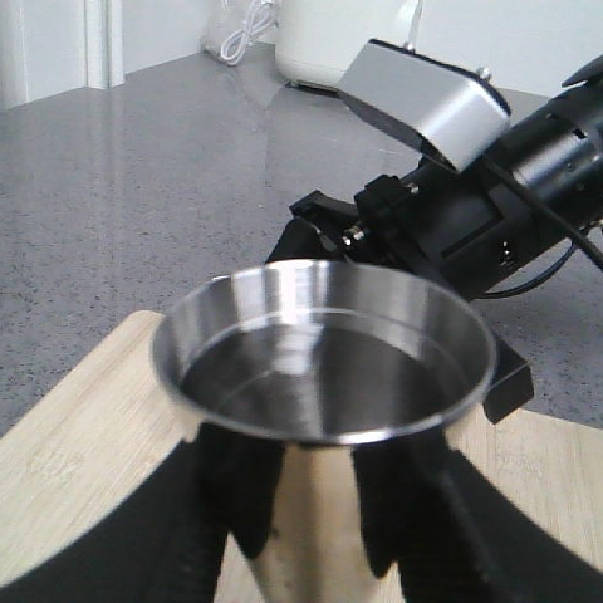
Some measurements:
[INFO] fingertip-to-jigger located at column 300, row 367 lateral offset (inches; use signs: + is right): -0.1
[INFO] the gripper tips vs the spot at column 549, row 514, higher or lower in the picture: higher
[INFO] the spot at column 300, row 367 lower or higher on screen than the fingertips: higher
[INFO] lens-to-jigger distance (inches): 4.2
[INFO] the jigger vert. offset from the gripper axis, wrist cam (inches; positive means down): -0.8
